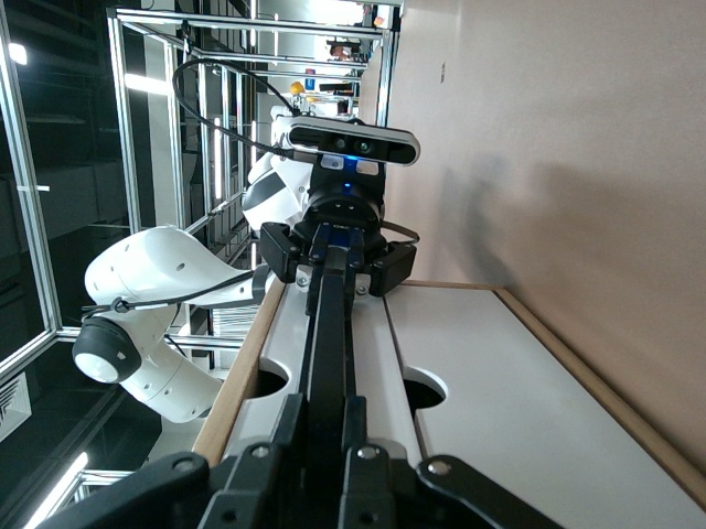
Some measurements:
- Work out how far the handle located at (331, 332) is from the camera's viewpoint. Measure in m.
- 0.191 m
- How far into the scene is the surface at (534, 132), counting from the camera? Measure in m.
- 0.330 m
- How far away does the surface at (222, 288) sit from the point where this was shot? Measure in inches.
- 19.5 in
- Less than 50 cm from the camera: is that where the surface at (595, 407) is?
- Yes
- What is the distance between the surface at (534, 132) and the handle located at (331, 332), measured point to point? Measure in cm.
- 24.4 cm
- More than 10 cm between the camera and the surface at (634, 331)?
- Yes
